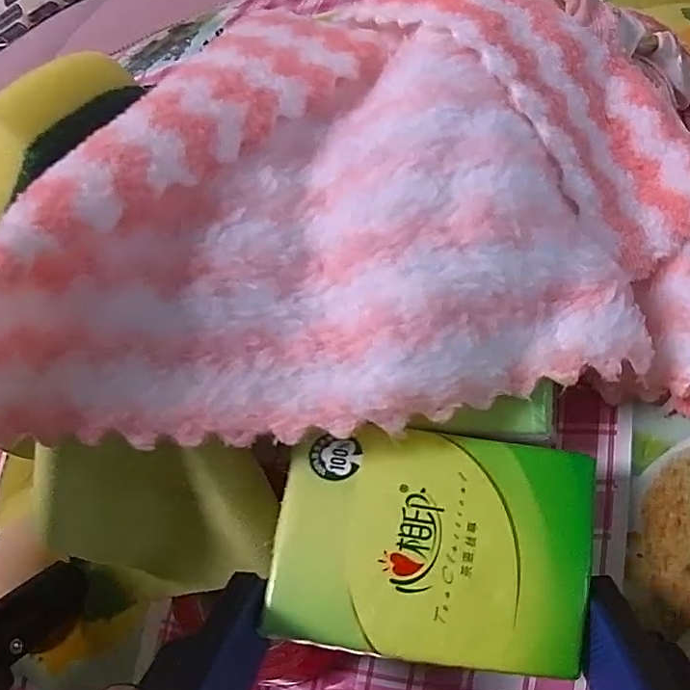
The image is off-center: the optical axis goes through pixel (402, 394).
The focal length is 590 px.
Prompt: What is the 3D position of the green tissue pack relative to the camera, given as x, y, z in mm with axes x forward, y left, z up?
Response: 111, -4, -24

